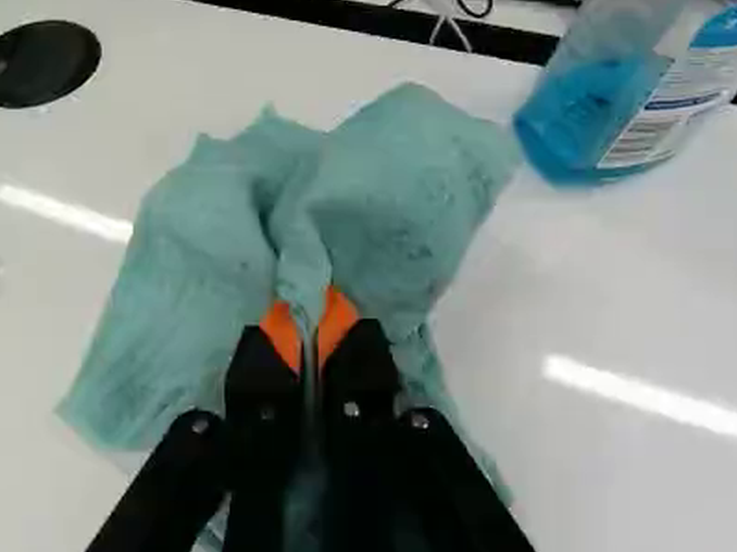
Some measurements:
estimated depth of the green towel at (393, 200) (cm) = 15.5
round black disc (x, y) = (36, 63)
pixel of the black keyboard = No black keyboard in this image
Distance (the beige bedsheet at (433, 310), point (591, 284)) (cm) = Not in the image
